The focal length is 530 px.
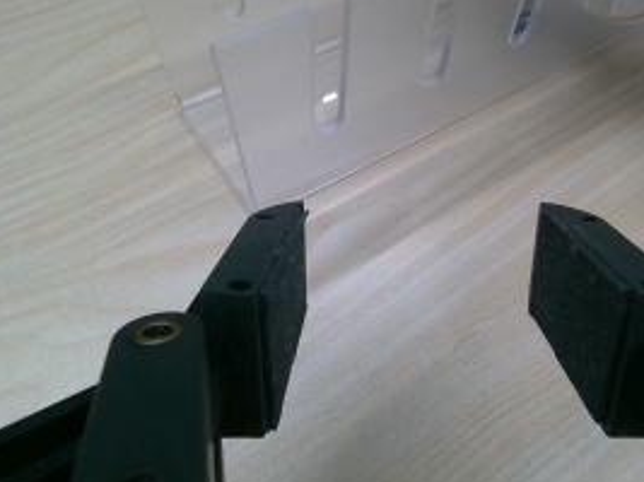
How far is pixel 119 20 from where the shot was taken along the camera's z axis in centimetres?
24.2

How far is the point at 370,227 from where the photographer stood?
17.3cm

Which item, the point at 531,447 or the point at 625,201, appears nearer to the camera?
the point at 531,447

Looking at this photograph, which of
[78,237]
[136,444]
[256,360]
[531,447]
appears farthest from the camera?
[78,237]

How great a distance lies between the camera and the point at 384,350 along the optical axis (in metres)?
0.149

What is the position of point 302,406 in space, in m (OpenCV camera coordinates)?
(-0.005, 0.045, 0.143)

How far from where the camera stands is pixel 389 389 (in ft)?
0.470

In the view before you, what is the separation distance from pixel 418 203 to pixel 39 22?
18.7 cm

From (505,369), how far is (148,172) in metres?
0.136

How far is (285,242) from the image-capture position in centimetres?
9.6

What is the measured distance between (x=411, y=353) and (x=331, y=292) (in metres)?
0.030

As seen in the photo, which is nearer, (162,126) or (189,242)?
(189,242)

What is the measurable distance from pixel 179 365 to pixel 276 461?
78 mm

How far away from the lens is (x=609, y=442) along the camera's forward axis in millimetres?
130

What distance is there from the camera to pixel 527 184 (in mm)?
179

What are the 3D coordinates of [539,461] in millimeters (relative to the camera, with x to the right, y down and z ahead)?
(56, 57, 129)

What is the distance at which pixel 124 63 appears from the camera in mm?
226

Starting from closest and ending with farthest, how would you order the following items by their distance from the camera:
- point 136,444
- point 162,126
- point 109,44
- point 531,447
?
point 136,444, point 531,447, point 162,126, point 109,44

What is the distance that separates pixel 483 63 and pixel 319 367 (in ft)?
0.380

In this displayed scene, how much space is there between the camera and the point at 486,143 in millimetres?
191

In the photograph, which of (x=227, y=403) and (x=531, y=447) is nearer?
(x=227, y=403)

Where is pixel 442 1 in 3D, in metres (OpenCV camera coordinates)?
(0.037, -0.073, 0.155)

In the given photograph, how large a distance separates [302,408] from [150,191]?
0.305 ft
